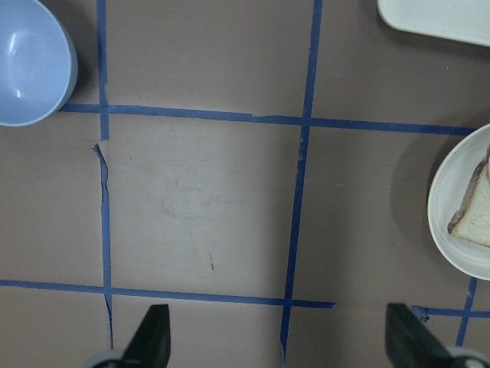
Question: Is the gripper currently to the right of the bread, so that it must move left? Write 1 for yes and 0 for no.
Answer: 0

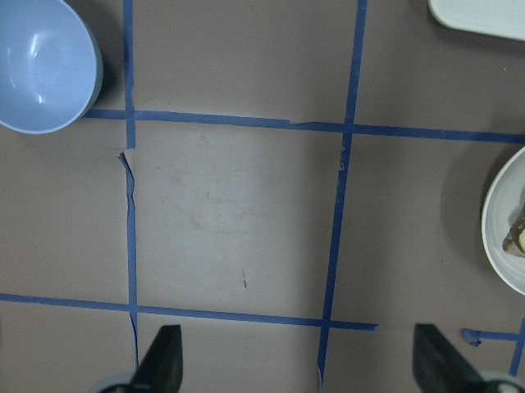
Question: Is the gripper currently to the right of the plate near (505, 196), so that it must move left? Write 1 for yes and 0 for no.
Answer: 0

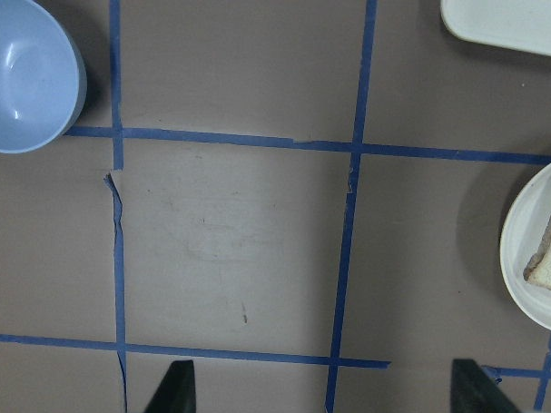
Question: Is the gripper currently to the right of the bread, so that it must move left? Write 1 for yes and 0 for no.
Answer: 0

